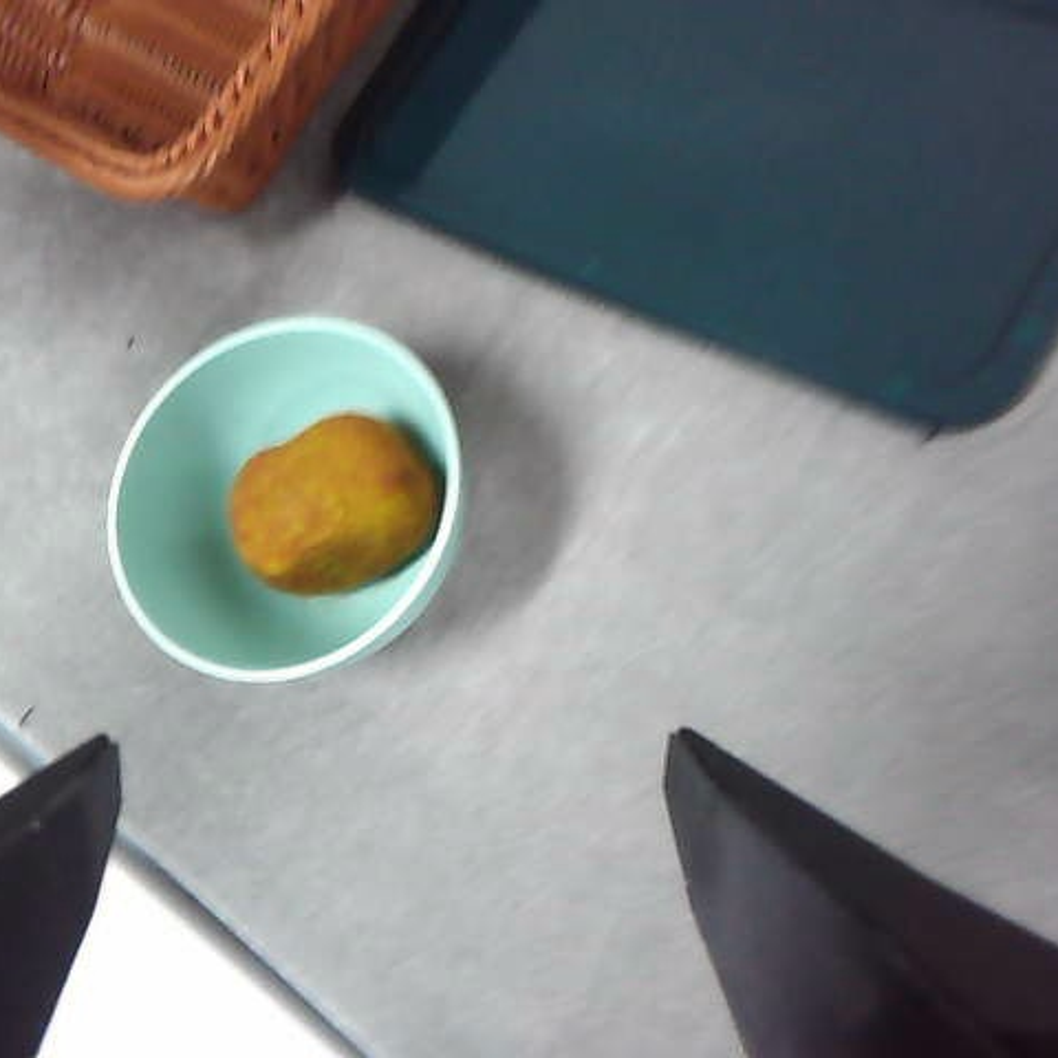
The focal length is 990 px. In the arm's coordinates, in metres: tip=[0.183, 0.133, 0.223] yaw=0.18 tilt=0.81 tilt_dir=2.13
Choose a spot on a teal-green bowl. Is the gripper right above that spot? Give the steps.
Teal-green bowl: pixel (274, 375)
Going straight down, the gripper lands at: (630, 850)
Error right in the image ~ -0.101 m
Error up in the image ~ 0.154 m
Image right, in the arm's axes = (cos(yaw), sin(yaw)) = (cos(0.18), sin(0.18)) = (0.984, 0.179)
Image up, in the arm's axes = (-sin(yaw), cos(yaw)) = (-0.179, 0.984)
Move = error right * image right + error up * image up = -0.101 * (0.984, 0.179) + 0.154 * (-0.179, 0.984) = (-0.127, 0.133) m
Target = tip + move = (0.183, 0.133) + (-0.127, 0.133) = (0.056, 0.266) m
Length of the move = sqrt((-0.127)**2 + 0.133**2) = 0.184 m
Lined up (within 0.02 m)? 0.184 >= 0.02, so no
